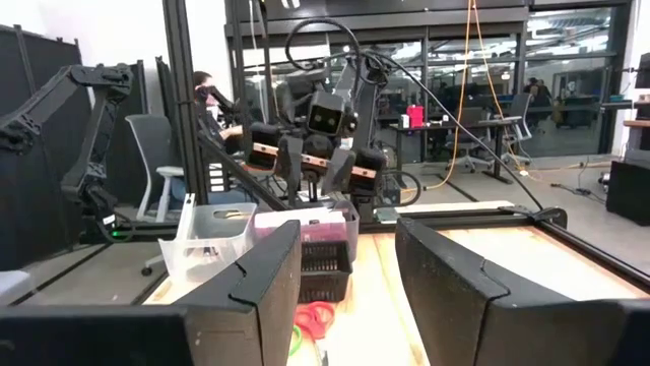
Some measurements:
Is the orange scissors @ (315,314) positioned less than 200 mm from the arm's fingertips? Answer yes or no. no
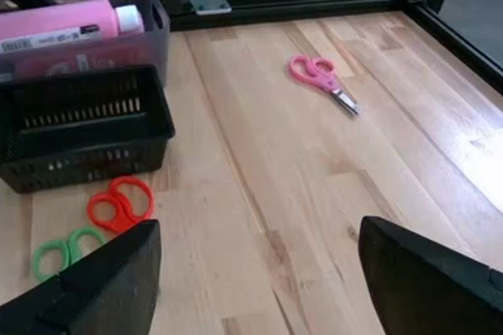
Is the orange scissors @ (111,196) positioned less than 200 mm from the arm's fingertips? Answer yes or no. no
